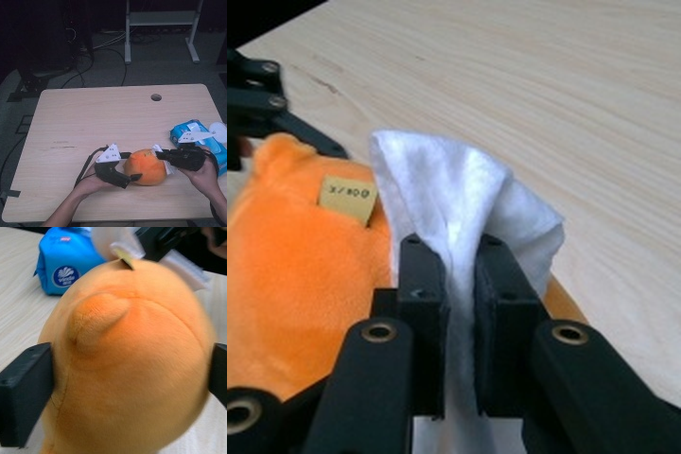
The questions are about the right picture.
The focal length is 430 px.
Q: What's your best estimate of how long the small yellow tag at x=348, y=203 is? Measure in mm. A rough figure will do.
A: around 17 millimetres
